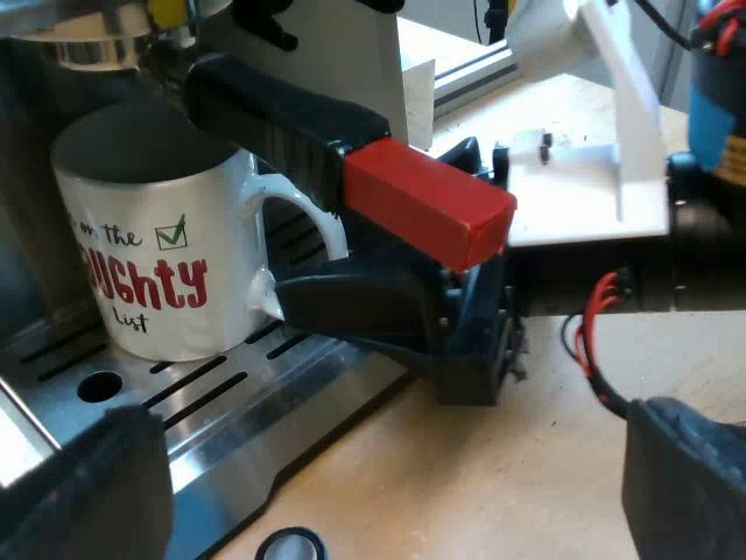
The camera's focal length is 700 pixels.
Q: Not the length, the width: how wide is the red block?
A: 2.4 cm
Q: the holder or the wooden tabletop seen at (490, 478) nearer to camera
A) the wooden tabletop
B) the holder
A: B)
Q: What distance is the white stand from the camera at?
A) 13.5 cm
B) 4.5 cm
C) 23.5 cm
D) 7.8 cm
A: C)
